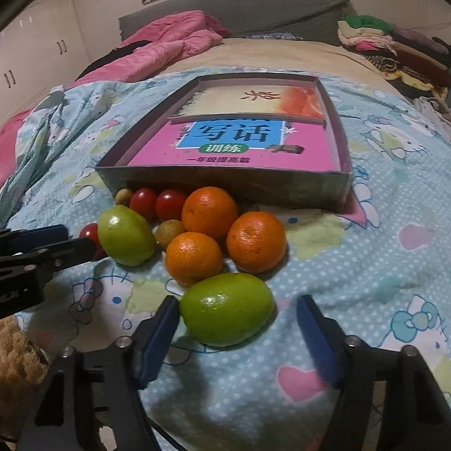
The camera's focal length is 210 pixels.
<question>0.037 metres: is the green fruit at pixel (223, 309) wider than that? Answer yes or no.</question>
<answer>Yes.</answer>
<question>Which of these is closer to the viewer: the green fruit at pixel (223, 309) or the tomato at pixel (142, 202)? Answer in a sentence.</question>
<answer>The closer one is the green fruit.</answer>
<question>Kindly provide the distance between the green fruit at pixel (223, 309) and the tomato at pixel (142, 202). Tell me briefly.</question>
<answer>Around 0.114 metres, point to point.</answer>
